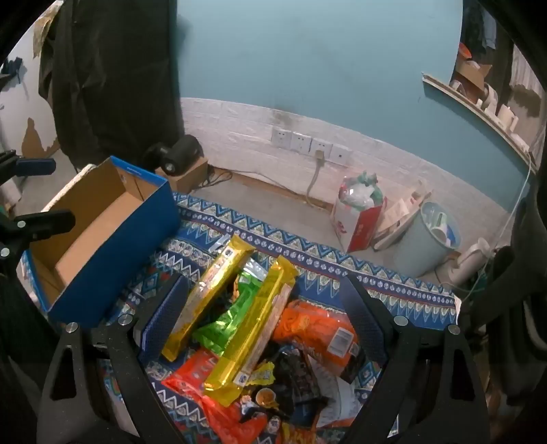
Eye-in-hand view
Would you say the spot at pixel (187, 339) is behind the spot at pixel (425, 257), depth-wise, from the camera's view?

Nope

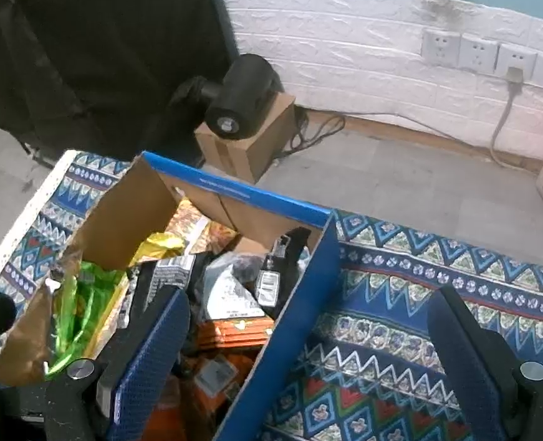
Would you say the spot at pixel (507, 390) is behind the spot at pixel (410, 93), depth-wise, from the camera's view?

Nope

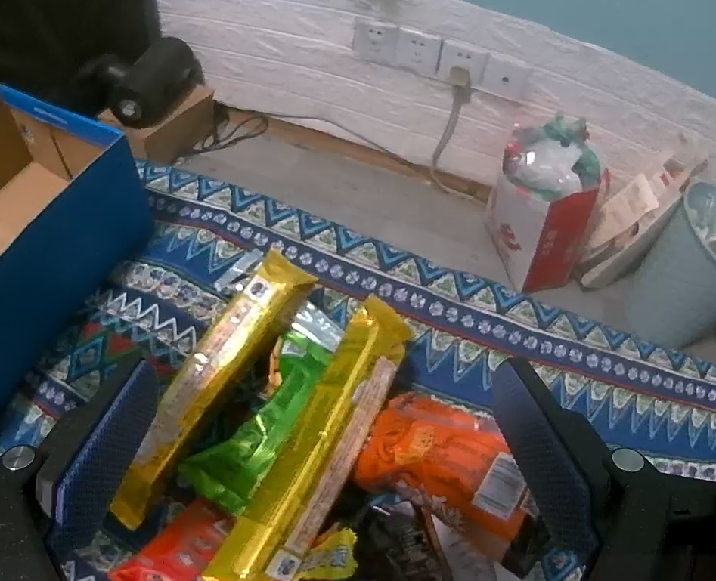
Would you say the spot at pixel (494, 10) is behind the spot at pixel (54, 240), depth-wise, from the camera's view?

Yep

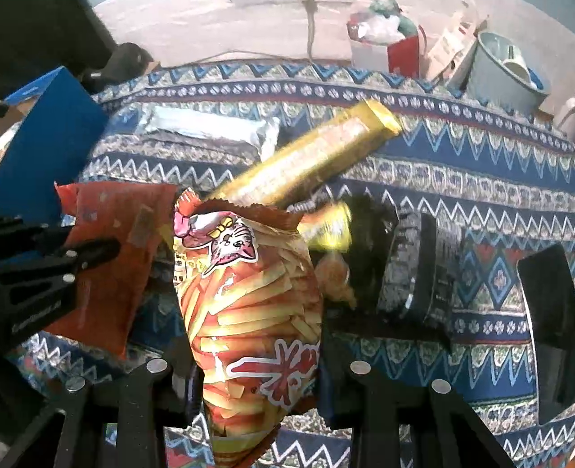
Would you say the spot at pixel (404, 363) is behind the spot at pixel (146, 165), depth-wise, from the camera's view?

Nope

